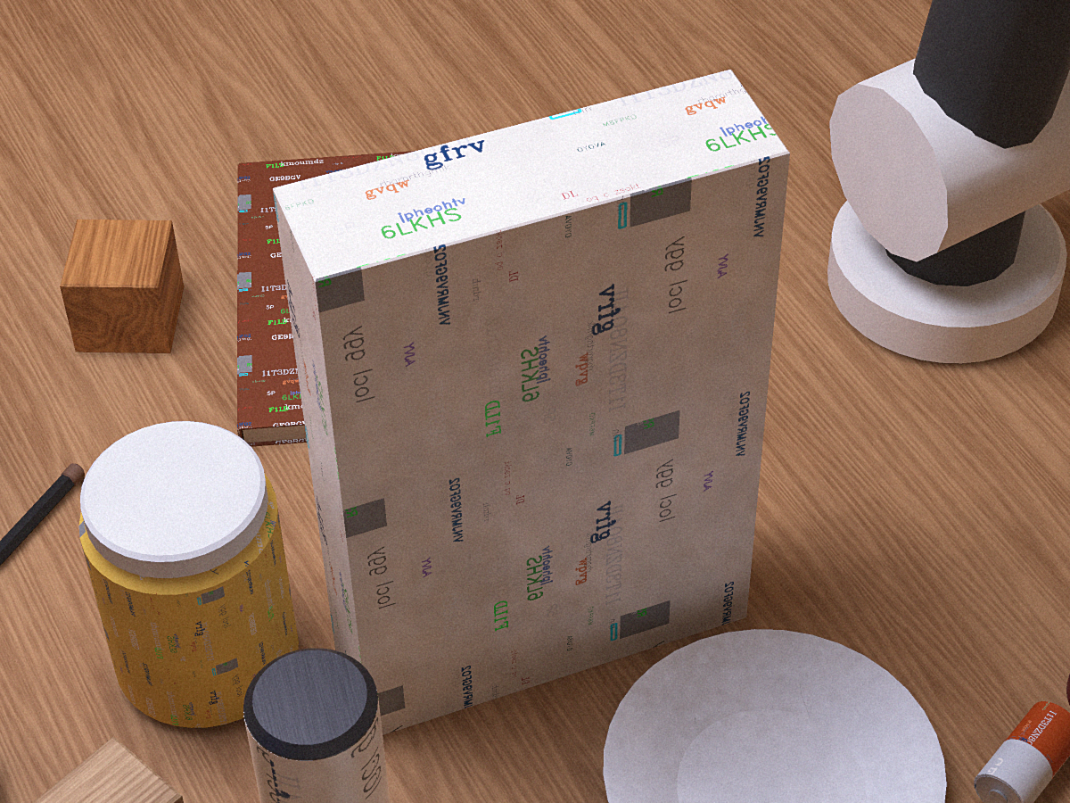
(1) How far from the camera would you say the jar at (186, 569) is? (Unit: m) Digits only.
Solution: 0.931
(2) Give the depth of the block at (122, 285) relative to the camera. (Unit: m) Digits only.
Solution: 1.142
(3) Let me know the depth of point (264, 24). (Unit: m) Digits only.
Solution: 1.370
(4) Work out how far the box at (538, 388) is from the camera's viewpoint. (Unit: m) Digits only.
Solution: 0.881
